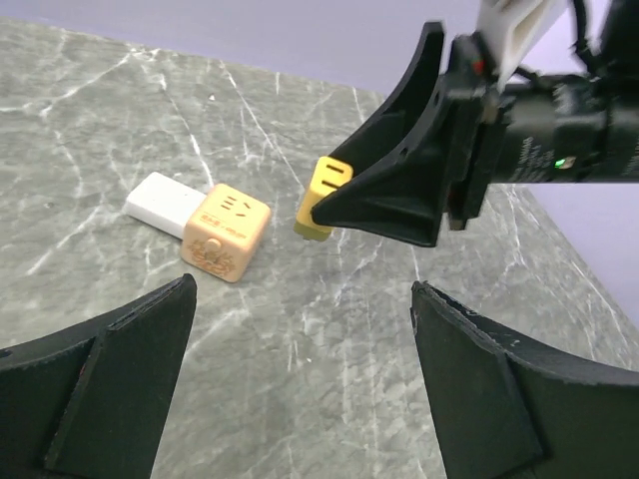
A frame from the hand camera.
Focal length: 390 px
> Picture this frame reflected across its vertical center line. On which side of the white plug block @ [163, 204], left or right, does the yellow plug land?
Left
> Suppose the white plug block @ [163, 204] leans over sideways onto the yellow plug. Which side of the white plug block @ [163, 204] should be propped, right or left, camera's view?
Right
